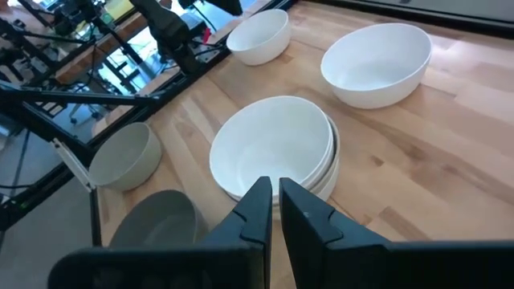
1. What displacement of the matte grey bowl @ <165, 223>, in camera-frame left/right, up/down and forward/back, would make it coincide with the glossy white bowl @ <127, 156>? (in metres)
left by 0.147, up by 0.105 and forward by 0.167
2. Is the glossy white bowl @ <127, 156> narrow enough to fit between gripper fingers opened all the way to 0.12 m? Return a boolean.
false
